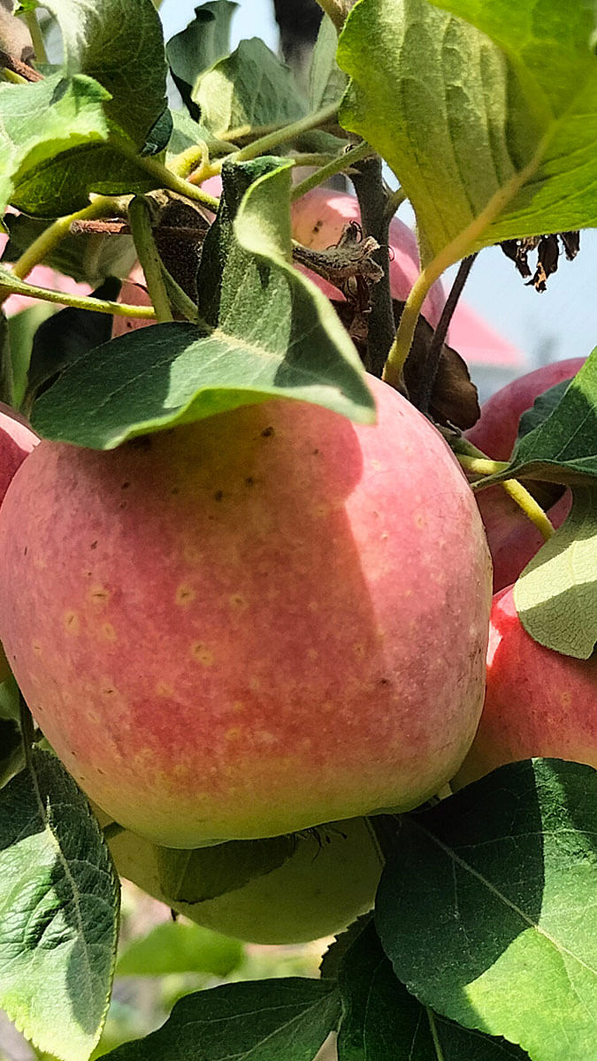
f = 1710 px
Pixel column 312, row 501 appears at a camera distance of 0.266 m.
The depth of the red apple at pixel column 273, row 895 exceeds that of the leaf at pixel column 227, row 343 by 0.088 m.
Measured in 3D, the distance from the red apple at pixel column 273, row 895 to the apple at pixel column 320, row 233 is 0.145 m.
